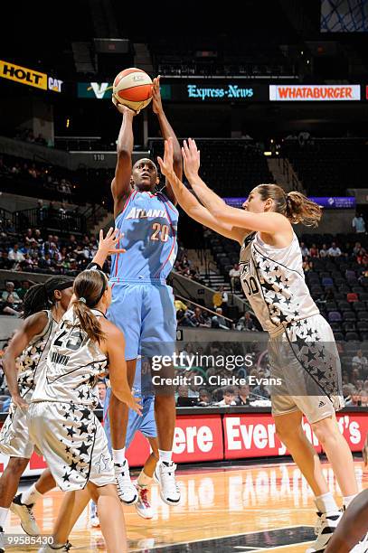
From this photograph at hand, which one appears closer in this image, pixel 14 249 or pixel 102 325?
pixel 102 325

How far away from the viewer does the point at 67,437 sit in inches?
188

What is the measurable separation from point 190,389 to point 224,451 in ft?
3.59

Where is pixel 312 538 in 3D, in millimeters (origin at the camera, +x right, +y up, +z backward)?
(923, -1889, -5980)

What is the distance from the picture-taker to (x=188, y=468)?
11828mm

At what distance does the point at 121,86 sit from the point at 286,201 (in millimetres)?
1732

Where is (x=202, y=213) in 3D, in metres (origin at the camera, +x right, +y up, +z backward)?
(0.14, 0.45, -5.94)

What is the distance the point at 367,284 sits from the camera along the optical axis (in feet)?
78.1

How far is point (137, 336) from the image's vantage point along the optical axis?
6715 mm

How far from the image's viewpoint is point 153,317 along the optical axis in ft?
22.2

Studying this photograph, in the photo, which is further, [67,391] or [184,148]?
[184,148]

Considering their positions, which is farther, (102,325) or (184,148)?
(184,148)

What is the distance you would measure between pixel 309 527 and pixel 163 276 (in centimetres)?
232

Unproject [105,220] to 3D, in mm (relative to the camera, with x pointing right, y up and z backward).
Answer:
(-2673, 1920, -28250)

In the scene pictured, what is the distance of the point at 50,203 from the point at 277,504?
19.2 m

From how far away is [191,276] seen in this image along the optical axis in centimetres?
2422

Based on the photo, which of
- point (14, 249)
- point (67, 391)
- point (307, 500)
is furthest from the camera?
point (14, 249)

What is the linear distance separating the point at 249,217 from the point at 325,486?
71.9 inches

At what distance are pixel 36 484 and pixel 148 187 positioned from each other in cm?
259

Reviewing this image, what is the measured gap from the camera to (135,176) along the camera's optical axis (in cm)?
707

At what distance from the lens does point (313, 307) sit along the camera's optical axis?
5.58 metres

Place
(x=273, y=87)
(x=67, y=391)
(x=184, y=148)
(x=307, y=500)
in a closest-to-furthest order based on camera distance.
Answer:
(x=67, y=391)
(x=184, y=148)
(x=307, y=500)
(x=273, y=87)

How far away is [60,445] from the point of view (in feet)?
15.7
